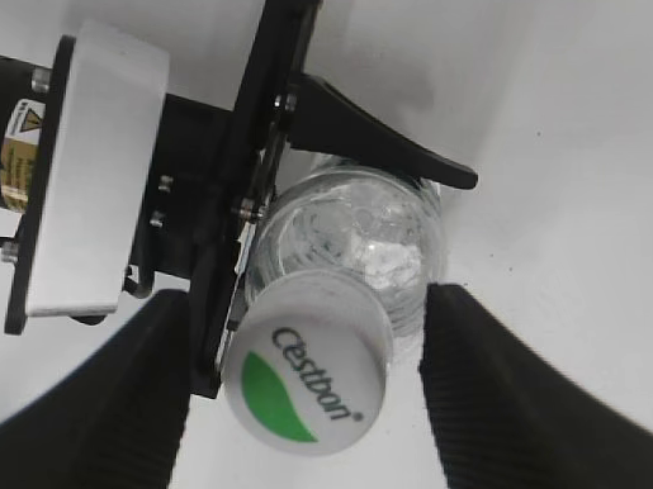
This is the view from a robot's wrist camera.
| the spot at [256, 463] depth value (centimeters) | 23 |
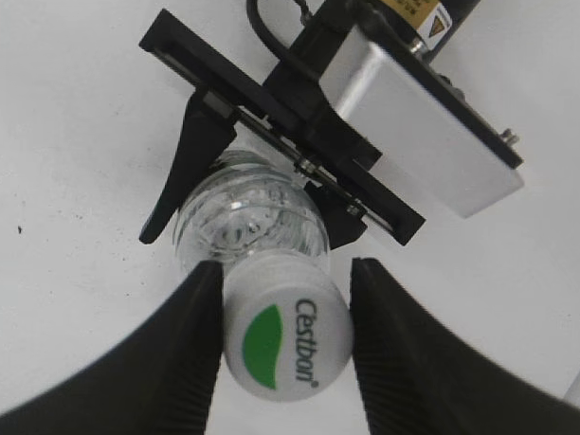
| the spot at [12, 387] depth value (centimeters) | 18 |
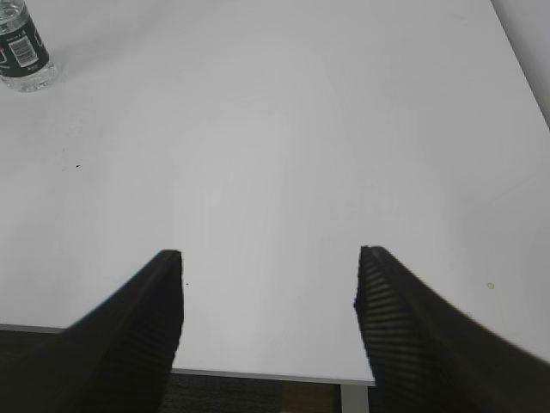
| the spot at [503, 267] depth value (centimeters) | 33 |
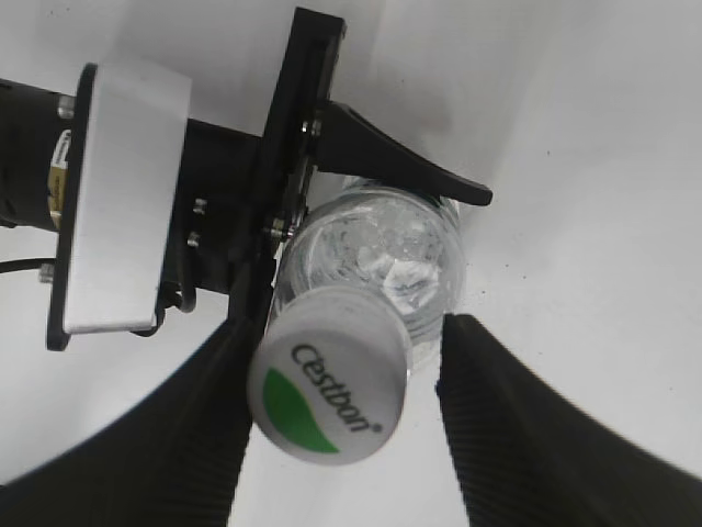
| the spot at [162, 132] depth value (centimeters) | 9 |
